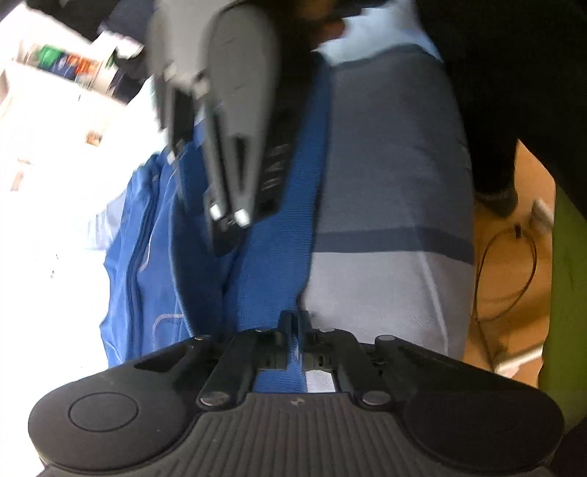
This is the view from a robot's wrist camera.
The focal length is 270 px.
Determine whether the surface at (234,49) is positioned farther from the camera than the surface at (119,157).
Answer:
no
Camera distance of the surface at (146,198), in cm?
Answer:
around 37.4 cm
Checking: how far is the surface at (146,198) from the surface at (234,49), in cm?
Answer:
around 34.5 cm
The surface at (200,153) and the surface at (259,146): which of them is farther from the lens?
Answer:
the surface at (200,153)
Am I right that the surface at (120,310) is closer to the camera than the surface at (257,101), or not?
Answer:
no
